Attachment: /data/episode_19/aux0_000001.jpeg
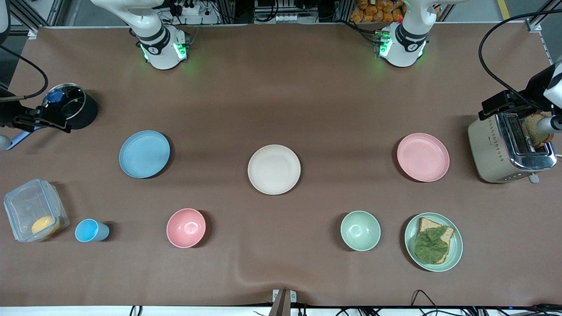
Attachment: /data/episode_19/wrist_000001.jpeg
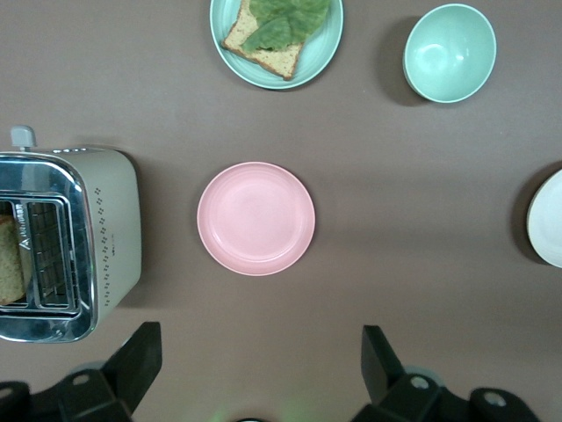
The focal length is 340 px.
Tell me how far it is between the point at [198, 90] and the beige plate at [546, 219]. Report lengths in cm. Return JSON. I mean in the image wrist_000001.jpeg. {"result_cm": 62.9}
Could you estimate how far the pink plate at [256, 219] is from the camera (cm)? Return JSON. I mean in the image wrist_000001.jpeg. {"result_cm": 59.6}
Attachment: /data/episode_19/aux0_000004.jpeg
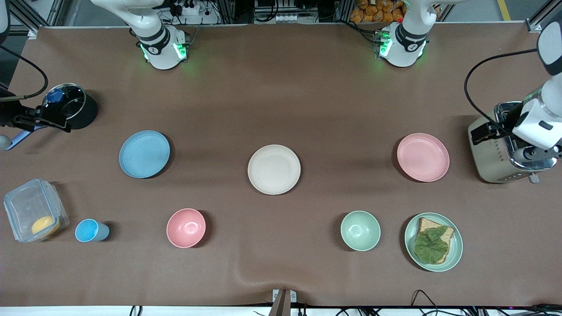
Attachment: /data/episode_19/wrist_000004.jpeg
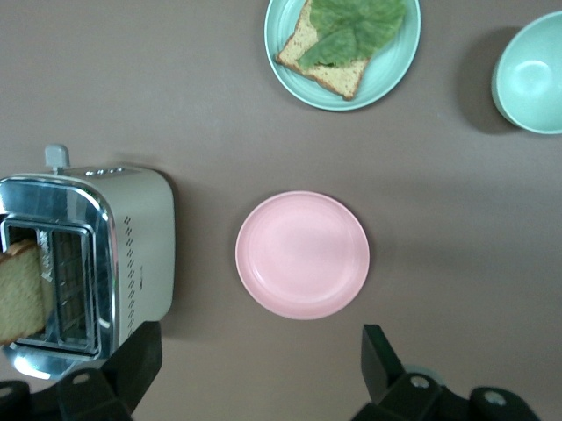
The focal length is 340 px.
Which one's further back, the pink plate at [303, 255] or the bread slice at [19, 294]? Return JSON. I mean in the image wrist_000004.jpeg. {"result": "pink plate"}
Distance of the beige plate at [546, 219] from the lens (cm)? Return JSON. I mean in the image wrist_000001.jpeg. {"result_cm": 58.4}
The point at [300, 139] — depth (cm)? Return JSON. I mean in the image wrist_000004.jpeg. {"result_cm": 49.2}
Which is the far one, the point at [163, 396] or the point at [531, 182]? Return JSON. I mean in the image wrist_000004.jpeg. {"result": "point at [163, 396]"}
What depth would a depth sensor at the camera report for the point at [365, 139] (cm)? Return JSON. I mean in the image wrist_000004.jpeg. {"result_cm": 48.1}
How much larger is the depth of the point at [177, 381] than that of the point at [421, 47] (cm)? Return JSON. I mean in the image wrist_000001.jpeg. {"result_cm": 14.5}
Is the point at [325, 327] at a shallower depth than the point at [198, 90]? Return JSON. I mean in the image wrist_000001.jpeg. {"result": false}
